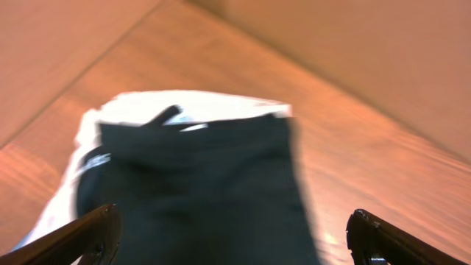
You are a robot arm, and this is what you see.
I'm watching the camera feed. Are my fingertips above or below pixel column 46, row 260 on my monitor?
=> Above.
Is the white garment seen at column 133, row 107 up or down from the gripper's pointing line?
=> Down.
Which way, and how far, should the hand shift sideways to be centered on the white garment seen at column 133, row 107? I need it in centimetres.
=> Left: 15.9 cm.
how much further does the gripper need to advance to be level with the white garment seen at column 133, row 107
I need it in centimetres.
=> Around 27.7 cm.
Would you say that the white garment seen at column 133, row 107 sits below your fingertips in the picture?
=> No.
